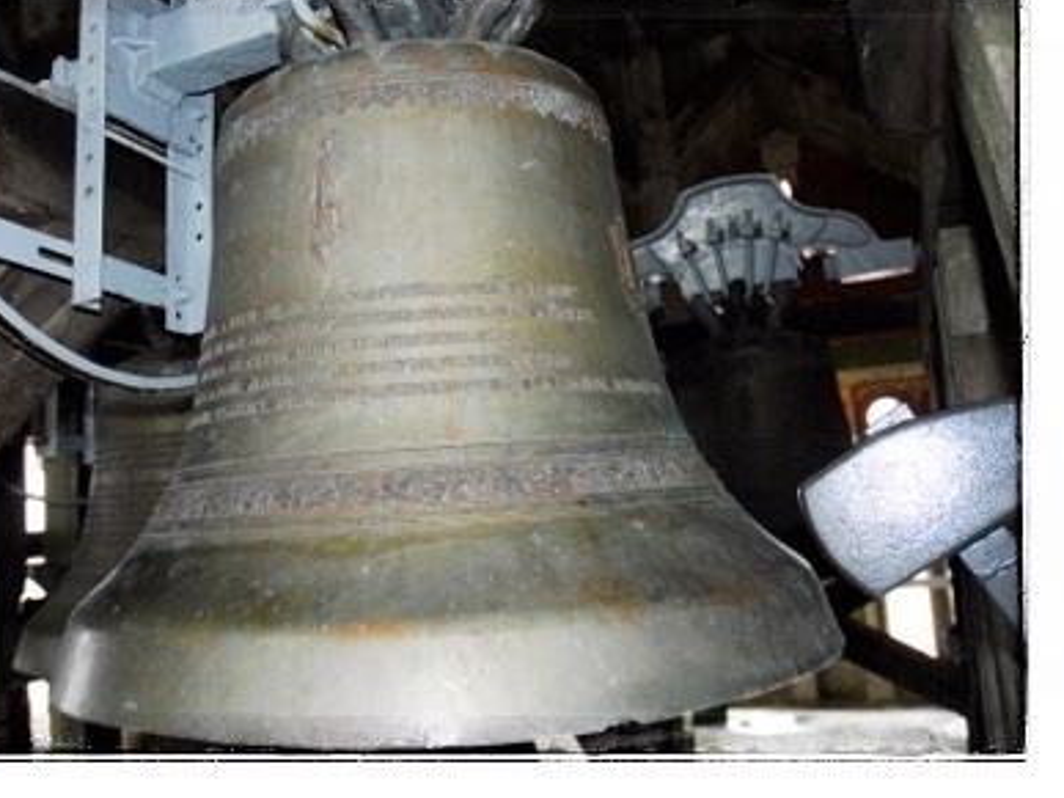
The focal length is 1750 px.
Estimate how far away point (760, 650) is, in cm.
235.7
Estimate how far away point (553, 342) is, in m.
2.576
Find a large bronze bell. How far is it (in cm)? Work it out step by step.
Position in the image: (433, 444)
Endpoints: (405, 42), (449, 741)
Span in pixels = √((449 − 405)² + (741 − 42)²) = 700 px
Actual span ≈ 100.0 cm
Distance from the camera = focal length × actual span ÷ span in pixels = 1750 × 100.0 ÷ 700 = 250.0 cm
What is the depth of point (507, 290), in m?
2.574
